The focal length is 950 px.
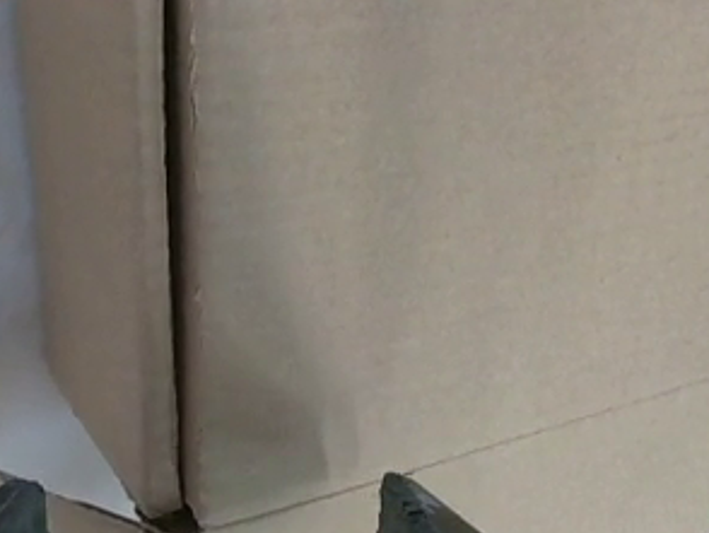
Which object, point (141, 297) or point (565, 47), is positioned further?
point (565, 47)

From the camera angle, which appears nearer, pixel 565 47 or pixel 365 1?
pixel 365 1

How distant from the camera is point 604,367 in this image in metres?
0.191

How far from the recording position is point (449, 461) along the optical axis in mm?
172

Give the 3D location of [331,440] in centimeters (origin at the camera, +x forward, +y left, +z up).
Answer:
(15.2, 0.4, -2.8)

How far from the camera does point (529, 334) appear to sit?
0.174 m

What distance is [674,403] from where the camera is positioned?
0.210m

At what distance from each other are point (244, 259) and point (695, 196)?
3.89 inches

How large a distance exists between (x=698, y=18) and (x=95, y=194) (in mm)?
107

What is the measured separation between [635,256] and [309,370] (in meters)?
0.073

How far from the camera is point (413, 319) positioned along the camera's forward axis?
155 mm

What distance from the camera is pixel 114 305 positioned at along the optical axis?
5.44 inches

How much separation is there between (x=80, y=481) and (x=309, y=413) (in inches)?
3.41

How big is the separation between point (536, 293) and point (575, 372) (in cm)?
2.3

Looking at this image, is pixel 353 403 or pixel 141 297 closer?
pixel 141 297

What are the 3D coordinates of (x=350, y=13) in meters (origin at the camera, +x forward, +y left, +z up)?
(0.131, 0.001, 0.033)

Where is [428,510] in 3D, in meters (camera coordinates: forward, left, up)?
(0.126, -0.010, -0.032)

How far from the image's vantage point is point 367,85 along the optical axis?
0.137 m

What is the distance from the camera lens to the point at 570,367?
184 millimetres

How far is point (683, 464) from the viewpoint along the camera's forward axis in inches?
8.69

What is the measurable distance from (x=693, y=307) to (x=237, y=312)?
0.109 meters
